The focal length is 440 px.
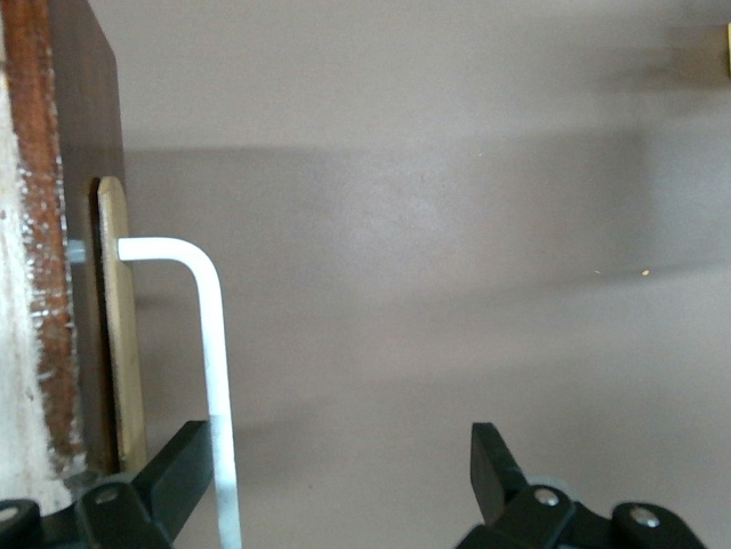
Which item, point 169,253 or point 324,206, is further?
point 324,206

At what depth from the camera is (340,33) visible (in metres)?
0.303

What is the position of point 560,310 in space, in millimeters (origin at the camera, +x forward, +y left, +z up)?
(341, -148, -24)

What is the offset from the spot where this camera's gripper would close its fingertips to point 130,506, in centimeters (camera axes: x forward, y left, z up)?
(-6.4, 4.4, 1.1)

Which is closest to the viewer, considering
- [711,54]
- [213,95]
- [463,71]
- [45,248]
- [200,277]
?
[45,248]

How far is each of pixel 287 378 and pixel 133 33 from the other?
0.238 meters

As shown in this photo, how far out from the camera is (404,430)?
0.314 meters

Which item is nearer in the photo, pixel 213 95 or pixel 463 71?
pixel 213 95

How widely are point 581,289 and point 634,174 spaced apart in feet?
0.348

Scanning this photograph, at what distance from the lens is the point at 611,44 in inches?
13.87

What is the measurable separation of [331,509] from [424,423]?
0.283ft

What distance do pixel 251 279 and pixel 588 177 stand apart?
26.9 centimetres

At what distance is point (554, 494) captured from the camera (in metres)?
0.104

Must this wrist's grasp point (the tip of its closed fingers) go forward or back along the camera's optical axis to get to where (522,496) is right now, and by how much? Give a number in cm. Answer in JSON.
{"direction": "back", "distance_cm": 5.8}

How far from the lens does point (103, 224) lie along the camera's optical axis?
0.443 ft

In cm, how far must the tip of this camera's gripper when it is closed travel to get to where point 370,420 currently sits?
14.9

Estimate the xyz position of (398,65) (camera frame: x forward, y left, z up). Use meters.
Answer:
(0.312, -0.021, 0.151)

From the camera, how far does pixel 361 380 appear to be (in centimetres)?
30.7

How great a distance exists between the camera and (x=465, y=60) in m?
0.324

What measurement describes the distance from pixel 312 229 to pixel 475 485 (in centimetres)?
19.9

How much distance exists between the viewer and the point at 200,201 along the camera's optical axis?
28.4 centimetres

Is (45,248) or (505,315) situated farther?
(505,315)

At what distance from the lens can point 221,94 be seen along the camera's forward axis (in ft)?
0.938

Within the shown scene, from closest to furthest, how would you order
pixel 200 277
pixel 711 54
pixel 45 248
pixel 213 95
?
pixel 45 248 < pixel 200 277 < pixel 213 95 < pixel 711 54

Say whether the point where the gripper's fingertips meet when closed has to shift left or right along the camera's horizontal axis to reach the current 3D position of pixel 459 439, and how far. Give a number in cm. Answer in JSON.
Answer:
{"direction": "right", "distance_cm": 7.7}

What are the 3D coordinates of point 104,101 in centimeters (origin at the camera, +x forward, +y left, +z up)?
(16.0, 9.6, 6.5)

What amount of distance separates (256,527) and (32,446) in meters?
0.217
